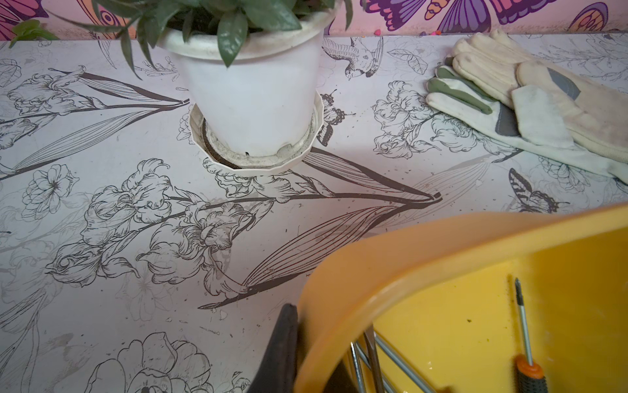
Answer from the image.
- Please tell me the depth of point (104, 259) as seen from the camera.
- 0.220 m from the camera.
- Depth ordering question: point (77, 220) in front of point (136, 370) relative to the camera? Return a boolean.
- False
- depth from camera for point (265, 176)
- About 0.260 m.
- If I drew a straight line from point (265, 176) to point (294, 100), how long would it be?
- Roughly 0.090 m.
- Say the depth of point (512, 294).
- Roughly 0.135 m.
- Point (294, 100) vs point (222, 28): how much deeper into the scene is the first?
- 0.102 m.
